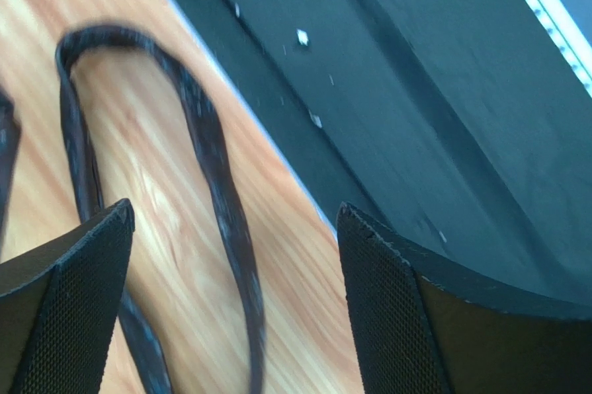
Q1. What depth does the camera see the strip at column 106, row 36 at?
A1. Approximately 0.247 meters.

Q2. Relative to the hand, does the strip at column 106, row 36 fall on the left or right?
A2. That's left.

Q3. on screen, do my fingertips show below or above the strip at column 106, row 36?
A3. In the photo, the fingertips are below the strip at column 106, row 36.

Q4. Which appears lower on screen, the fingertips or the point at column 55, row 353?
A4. In the picture, the point at column 55, row 353 appears lower than the fingertips.

